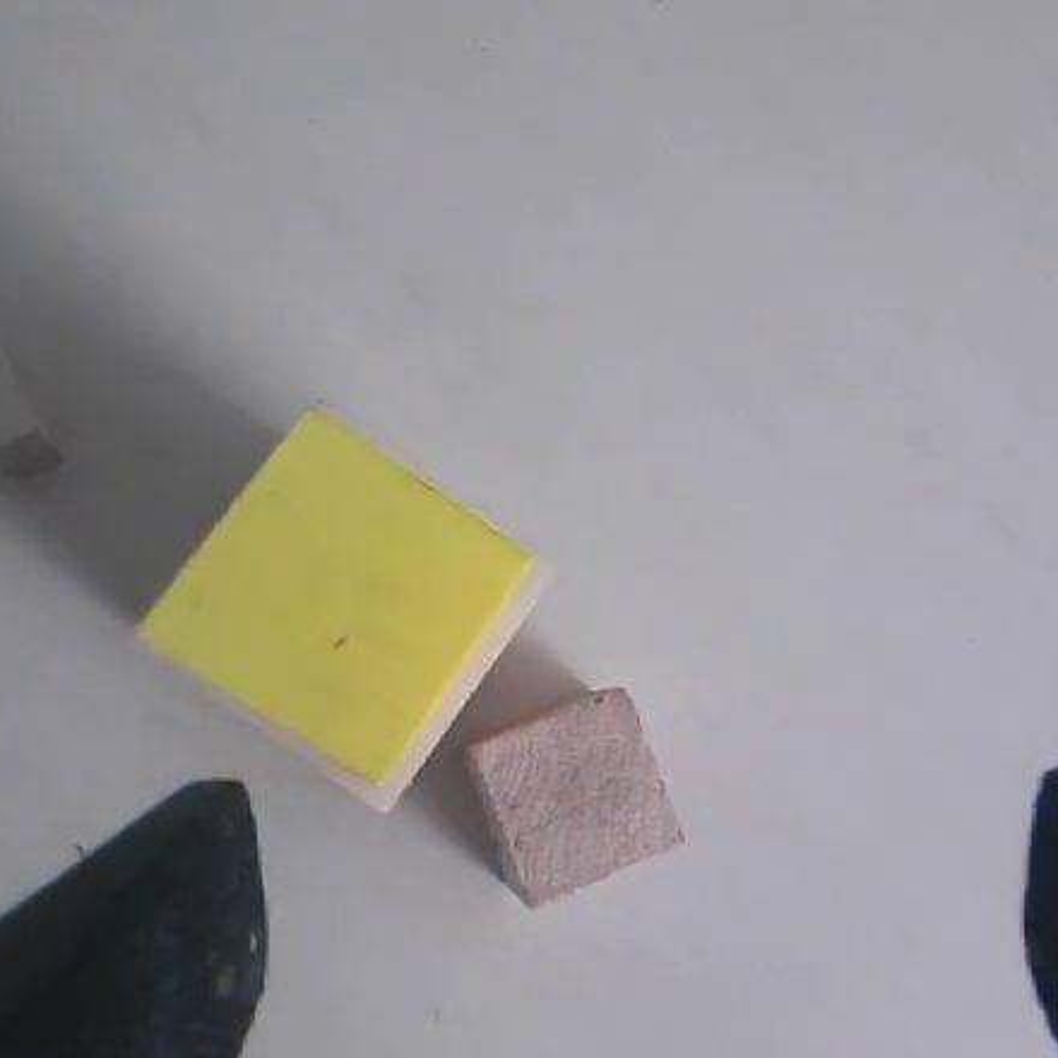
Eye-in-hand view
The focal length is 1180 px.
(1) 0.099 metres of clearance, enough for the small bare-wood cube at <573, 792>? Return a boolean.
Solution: true
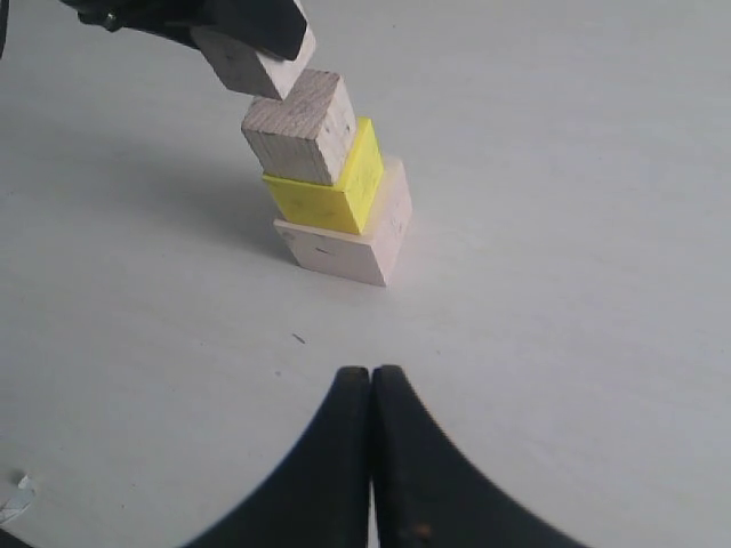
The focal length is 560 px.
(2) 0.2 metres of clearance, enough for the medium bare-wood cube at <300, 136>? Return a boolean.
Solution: true
